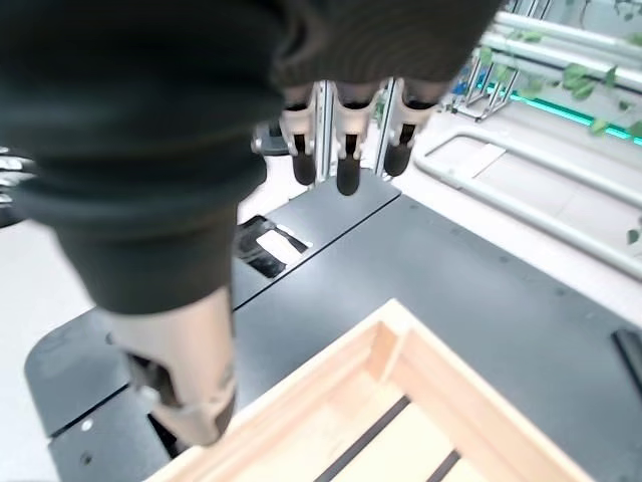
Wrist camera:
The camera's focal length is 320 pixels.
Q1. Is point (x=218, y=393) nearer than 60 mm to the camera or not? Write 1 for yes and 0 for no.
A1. 0

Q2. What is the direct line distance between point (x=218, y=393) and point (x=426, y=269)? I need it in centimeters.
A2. Close to 55.6 cm.

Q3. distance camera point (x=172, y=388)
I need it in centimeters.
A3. Depth: 8.9 cm.

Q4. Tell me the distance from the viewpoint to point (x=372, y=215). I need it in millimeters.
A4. Around 695 mm.

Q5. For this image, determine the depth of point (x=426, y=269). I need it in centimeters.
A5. Somewhere near 59.3 cm.

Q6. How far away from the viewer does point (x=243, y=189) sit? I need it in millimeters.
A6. Roughly 64 mm from the viewpoint.

